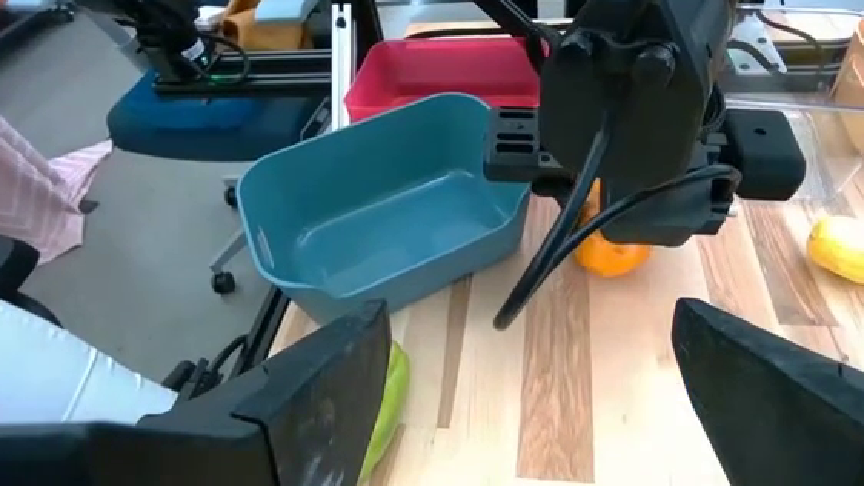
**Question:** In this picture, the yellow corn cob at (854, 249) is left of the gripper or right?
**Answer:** For the yellow corn cob at (854, 249), it's right.

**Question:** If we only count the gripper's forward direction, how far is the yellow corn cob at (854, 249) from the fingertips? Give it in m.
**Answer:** 0.225m forward.

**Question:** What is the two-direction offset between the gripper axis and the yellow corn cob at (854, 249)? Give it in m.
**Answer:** Move the gripper 0.246m right and 0.072m down.

